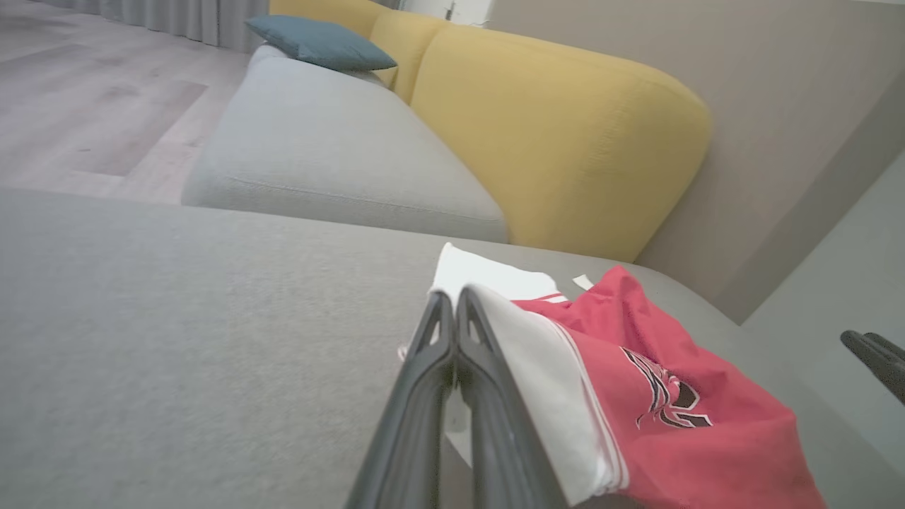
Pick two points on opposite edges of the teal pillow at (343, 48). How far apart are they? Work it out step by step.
Physical size ≈ 65.3 cm
Edges: (246, 23), (396, 63)
Size in the image = sqrt((396 - 246)^2 + (63 - 23)^2) = 155 px
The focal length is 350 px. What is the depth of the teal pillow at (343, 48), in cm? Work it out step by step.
Depth = focal length * physical size / size in the image = 350 * 65.3 / 155 = 147.5 cm
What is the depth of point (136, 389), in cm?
17.4
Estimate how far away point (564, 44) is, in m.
1.134
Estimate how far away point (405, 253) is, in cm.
37.7
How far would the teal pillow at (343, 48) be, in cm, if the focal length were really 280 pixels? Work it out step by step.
Depth = focal length * physical size / size in the image = 280 * 65.3 / 155 = 118.0 cm
